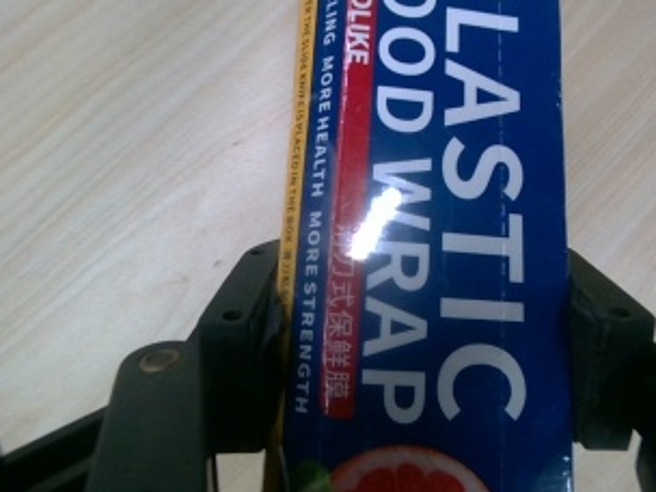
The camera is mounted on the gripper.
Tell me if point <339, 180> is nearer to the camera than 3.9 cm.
no
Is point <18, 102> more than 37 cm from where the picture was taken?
no
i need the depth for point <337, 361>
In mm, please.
75 mm
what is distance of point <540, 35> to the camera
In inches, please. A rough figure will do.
3 in
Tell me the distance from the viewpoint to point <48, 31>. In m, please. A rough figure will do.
0.19 m
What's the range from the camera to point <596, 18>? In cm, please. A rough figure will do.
21 cm
